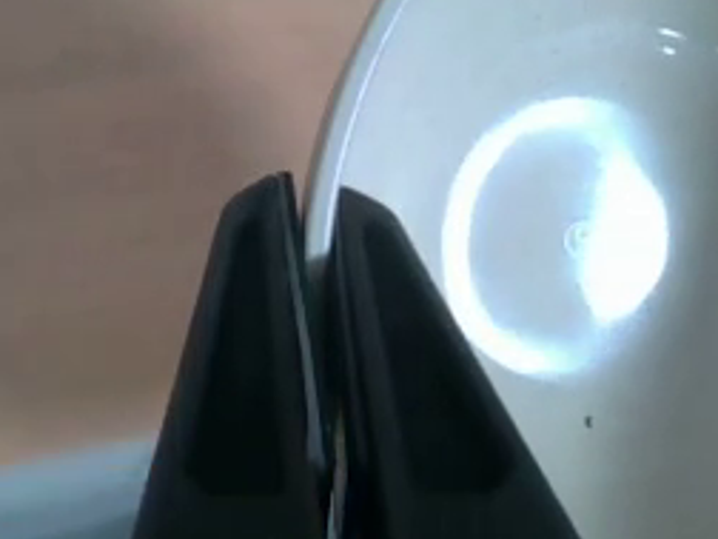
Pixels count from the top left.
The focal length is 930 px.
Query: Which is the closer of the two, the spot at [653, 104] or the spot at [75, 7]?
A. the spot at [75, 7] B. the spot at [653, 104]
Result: B. the spot at [653, 104]
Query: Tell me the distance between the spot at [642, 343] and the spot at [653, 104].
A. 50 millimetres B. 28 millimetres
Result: A. 50 millimetres
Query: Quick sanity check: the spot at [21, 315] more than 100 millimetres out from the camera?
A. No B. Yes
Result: B. Yes
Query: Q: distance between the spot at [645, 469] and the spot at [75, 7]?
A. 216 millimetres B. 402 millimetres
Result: A. 216 millimetres
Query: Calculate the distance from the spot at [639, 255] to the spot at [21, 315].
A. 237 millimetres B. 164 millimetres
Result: B. 164 millimetres
